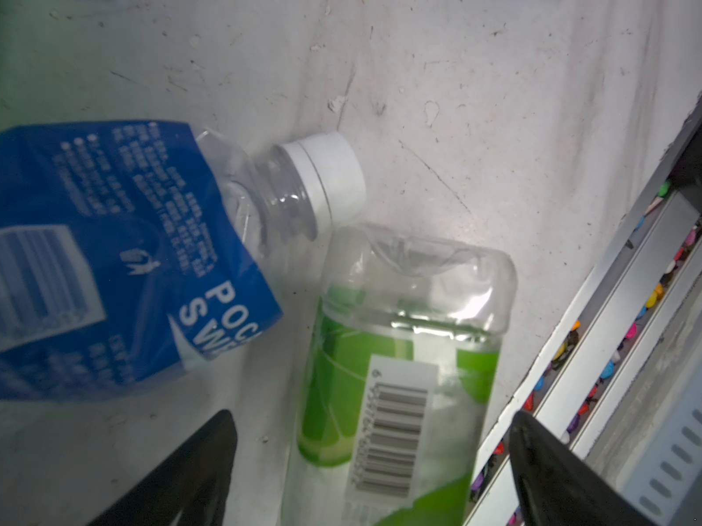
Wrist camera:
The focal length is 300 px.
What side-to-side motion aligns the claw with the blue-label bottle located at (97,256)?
6.2 cm left
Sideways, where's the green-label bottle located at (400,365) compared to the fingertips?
0.7 cm right
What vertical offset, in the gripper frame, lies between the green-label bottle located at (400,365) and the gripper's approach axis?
3.4 cm up
